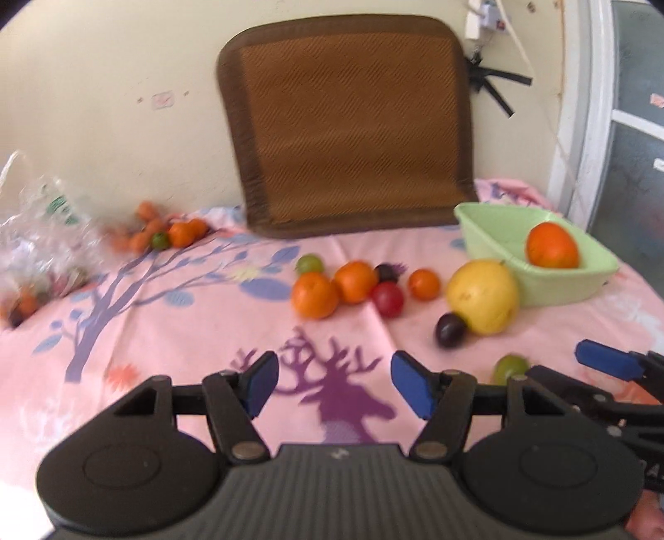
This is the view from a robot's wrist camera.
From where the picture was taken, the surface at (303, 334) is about 9.5 in away.
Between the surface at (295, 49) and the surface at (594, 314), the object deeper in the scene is the surface at (295, 49).
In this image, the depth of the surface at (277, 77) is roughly 13.8 in.
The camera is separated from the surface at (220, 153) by 16.0 in.
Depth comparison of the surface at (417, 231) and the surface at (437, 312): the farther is the surface at (417, 231).
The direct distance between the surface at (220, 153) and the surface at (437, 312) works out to 14.7 in.
